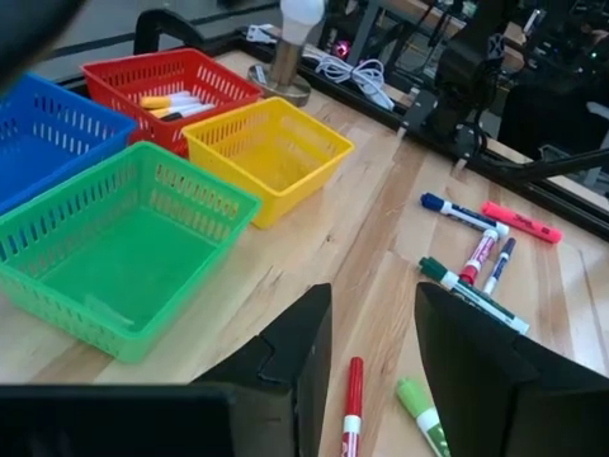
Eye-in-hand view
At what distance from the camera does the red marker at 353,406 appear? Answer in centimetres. 27.9 cm
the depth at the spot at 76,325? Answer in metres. 0.249 m
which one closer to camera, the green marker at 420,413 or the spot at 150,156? the green marker at 420,413
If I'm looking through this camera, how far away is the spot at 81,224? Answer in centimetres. 31.2 cm
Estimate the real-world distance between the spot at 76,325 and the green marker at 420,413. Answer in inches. 9.1 in
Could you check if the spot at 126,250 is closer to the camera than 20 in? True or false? true
